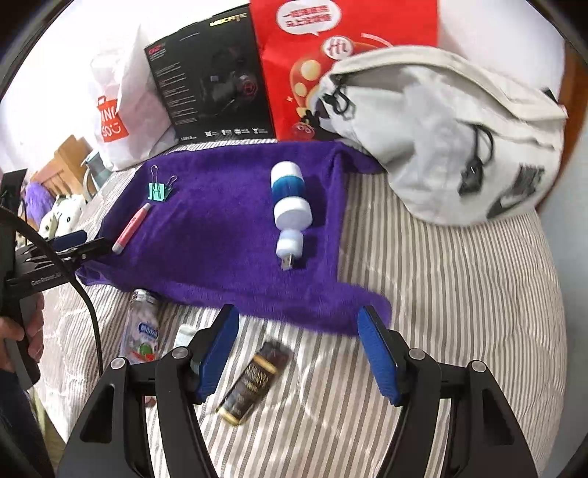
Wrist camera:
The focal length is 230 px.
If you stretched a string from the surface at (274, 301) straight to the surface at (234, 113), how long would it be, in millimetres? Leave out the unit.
318
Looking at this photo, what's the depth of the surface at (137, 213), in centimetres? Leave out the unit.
26.8
